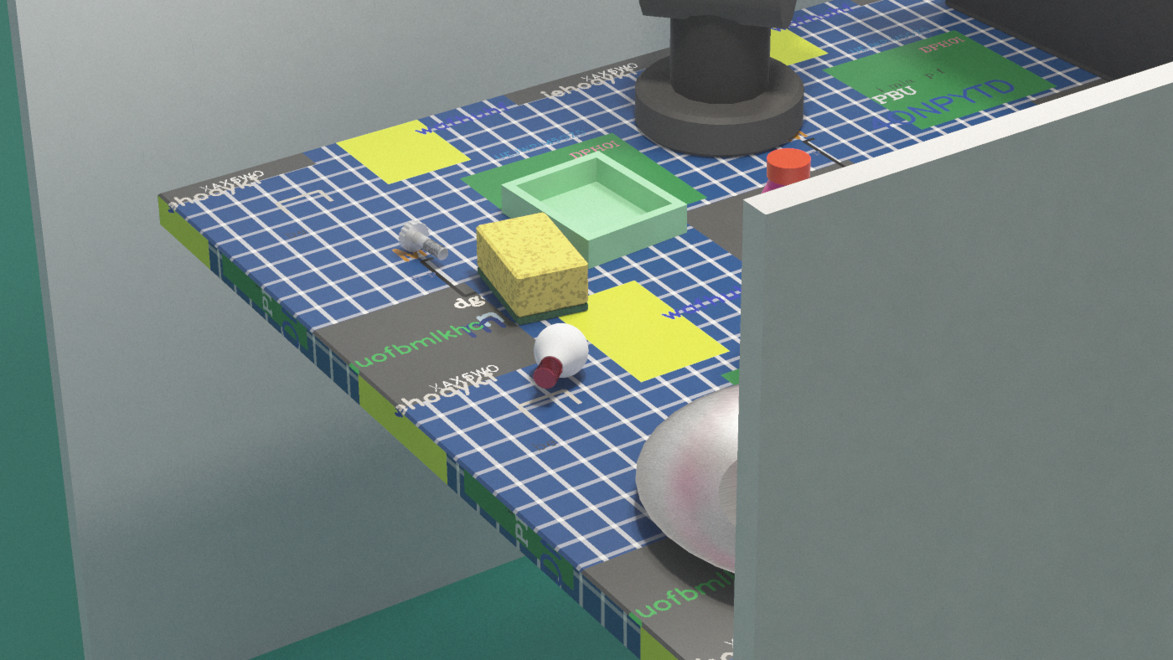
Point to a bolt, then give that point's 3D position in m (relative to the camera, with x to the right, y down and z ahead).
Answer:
(420, 239), at (-0.124, -0.067, 2.179)

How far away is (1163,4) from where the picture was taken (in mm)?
2254

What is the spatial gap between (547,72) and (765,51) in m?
0.454

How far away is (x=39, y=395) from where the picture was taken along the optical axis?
10.758 ft

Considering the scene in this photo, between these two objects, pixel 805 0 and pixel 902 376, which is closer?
pixel 902 376

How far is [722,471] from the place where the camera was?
1925mm

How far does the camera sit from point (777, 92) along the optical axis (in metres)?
2.345

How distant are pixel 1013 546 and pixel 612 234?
0.526 meters

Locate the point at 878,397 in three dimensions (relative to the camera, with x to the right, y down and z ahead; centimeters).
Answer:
(16.3, 3.8, 162.2)

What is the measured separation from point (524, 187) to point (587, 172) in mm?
61

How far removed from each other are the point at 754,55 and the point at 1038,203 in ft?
2.350

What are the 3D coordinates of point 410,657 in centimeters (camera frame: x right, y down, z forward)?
(-17.3, 32.1, 285.5)

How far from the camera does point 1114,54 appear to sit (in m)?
2.392

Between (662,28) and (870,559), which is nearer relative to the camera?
(870,559)

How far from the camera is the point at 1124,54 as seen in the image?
2.376m

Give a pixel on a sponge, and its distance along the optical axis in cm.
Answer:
(532,268), 208.8 cm

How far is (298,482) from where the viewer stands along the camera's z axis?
9.159ft

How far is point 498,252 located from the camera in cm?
211.1

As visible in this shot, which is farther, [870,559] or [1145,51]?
[1145,51]
